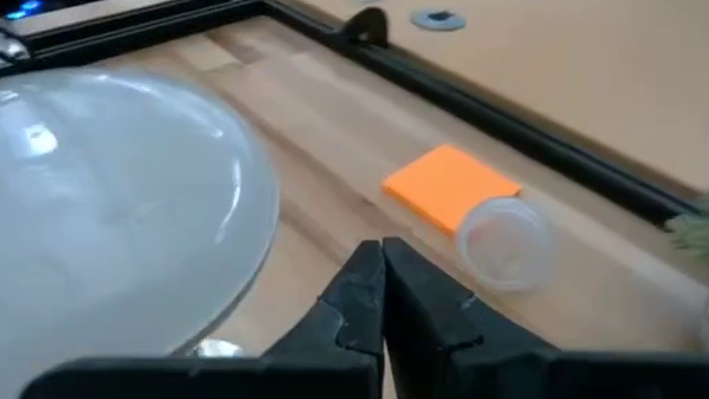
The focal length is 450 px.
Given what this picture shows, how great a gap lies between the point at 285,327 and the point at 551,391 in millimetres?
238

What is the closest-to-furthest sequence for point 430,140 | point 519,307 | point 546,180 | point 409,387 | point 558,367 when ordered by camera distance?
point 558,367 → point 409,387 → point 519,307 → point 546,180 → point 430,140

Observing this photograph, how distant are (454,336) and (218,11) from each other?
23.30 inches

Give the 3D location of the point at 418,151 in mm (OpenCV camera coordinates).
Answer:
(54, -41, 389)

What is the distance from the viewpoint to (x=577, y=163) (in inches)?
14.19

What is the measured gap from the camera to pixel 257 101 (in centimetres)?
44.2

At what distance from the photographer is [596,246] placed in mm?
315

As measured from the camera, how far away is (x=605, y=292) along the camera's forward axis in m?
0.29

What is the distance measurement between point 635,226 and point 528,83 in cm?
21.9

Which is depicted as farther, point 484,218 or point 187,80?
point 187,80

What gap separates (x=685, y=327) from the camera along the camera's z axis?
0.27m

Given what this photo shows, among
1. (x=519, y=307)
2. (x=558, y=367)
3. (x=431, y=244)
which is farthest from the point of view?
(x=431, y=244)

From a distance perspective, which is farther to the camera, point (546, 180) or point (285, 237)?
point (546, 180)

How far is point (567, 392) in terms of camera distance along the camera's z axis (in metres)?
0.04

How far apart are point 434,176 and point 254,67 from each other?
25.3cm

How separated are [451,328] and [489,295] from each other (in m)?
0.23

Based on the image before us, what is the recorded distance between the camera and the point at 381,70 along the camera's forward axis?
0.48 metres

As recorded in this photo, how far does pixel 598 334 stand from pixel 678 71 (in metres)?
0.41

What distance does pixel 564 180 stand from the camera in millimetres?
366

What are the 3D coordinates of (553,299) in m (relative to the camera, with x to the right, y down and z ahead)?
(0.121, 0.061, 0.281)

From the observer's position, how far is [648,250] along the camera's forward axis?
0.31 m

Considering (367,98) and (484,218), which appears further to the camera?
(367,98)

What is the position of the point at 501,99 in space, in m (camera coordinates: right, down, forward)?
(0.151, -0.103, 0.470)
